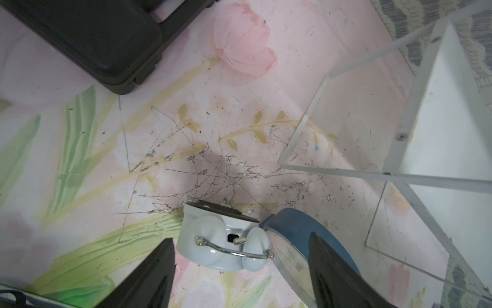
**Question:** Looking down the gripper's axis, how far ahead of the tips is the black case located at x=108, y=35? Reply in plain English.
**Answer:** To be level with the black case located at x=108, y=35, the gripper must still advance 10.6 cm.

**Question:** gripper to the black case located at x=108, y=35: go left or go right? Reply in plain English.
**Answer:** To reach the black case located at x=108, y=35, the hand has to go left.

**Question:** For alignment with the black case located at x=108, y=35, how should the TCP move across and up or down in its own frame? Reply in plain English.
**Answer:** In the gripper's frame, pointing the fingers straight at the black case located at x=108, y=35 calls for a shift of 11.2 cm left and 10.2 cm up.

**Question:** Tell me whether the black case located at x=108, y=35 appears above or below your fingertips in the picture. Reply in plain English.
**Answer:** In the picture, the black case located at x=108, y=35 is above the fingertips.

